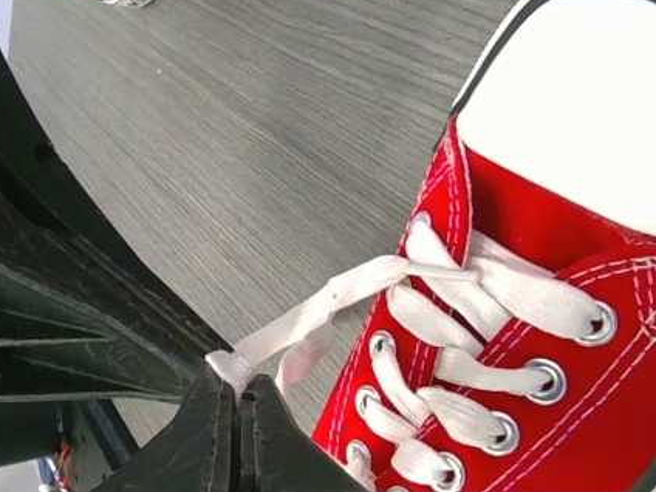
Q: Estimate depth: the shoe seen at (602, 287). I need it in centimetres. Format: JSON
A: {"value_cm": 13.5}
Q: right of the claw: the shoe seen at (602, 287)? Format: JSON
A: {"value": true}
